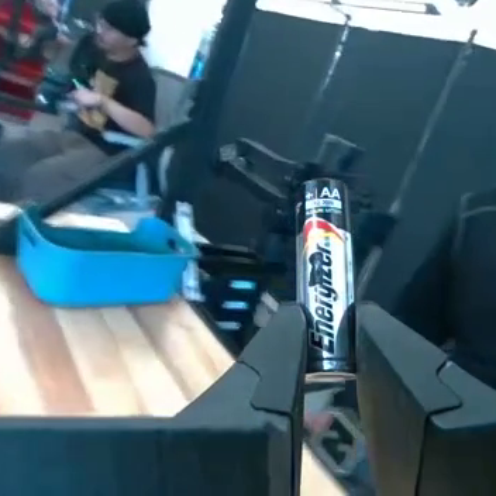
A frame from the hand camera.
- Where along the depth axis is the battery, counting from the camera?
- about 10.9 centimeters
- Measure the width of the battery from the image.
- about 1.3 centimeters
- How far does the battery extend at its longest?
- about 4.9 centimeters
